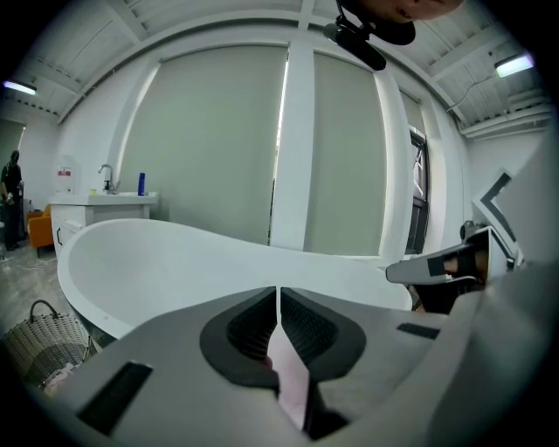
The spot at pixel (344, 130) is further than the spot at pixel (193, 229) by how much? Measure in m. 0.181 m
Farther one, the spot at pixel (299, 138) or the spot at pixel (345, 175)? the spot at pixel (345, 175)
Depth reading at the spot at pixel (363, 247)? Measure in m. 1.027 m
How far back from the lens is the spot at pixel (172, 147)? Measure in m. 0.799 m
